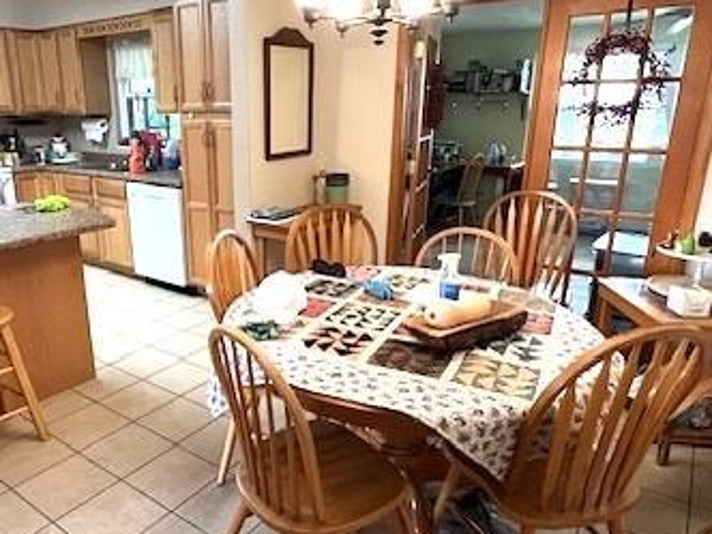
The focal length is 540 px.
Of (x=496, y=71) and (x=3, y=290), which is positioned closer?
(x=3, y=290)

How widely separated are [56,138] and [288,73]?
319cm

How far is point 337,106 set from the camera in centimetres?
374

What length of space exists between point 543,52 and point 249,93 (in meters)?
1.65

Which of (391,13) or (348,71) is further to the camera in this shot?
(348,71)

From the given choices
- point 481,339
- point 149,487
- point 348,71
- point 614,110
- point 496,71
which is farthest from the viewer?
point 496,71

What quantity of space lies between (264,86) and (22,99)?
3.15 m

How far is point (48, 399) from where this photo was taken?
8.39ft

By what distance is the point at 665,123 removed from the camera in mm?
2975

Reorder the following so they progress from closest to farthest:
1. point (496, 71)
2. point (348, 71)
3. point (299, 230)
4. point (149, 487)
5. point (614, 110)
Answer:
1. point (149, 487)
2. point (299, 230)
3. point (614, 110)
4. point (348, 71)
5. point (496, 71)

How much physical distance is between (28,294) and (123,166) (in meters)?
2.71

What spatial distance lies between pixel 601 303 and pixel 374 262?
130cm

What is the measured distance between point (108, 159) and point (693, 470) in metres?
4.94

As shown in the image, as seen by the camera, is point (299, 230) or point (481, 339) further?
point (299, 230)

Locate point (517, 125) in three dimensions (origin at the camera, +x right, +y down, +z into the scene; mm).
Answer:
(1925, -1762, 7227)

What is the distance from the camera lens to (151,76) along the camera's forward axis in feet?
15.6

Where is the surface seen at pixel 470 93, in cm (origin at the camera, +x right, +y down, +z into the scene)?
(135, -217, 717)

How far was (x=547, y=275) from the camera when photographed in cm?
271

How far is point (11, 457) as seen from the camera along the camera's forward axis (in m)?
2.12

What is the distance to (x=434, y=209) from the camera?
6.44m

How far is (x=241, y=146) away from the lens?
334 cm

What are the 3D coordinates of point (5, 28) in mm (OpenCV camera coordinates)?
(-3314, -2239, 4687)

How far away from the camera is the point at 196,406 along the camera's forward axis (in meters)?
2.60
